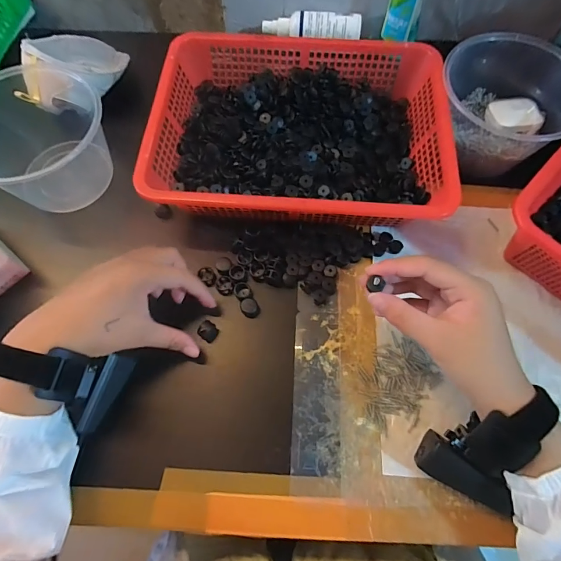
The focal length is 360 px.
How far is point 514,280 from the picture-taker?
1.216ft

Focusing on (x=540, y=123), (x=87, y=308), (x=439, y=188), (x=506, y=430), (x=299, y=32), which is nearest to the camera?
(x=506, y=430)

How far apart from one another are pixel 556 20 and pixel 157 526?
744 mm

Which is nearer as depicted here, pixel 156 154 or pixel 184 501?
pixel 184 501

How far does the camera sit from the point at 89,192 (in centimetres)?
44.6

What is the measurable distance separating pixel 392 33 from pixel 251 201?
31.3 cm

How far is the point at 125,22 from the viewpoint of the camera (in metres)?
0.607

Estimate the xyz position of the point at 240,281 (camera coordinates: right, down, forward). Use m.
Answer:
(-0.041, 0.001, 0.368)

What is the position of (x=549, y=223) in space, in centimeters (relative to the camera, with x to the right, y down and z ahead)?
(25.6, -5.4, 34.4)

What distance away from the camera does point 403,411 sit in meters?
0.324

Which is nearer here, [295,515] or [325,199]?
[295,515]

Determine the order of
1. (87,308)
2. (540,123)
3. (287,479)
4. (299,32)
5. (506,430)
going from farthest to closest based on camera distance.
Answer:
(299,32) > (540,123) > (287,479) > (87,308) > (506,430)

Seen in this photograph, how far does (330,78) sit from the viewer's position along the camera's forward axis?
0.420 meters

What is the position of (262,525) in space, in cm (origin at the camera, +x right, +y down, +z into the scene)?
(-1.5, 20.1, 29.8)

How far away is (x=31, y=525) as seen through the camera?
0.252m

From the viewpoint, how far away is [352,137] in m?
0.416

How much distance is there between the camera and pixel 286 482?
0.308 metres

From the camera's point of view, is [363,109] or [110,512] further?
[363,109]

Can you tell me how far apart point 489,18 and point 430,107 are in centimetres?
21.9

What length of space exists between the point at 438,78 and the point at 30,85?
0.453 m

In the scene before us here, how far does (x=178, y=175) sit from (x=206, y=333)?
169mm

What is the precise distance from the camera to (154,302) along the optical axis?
352mm

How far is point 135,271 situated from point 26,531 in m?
0.195
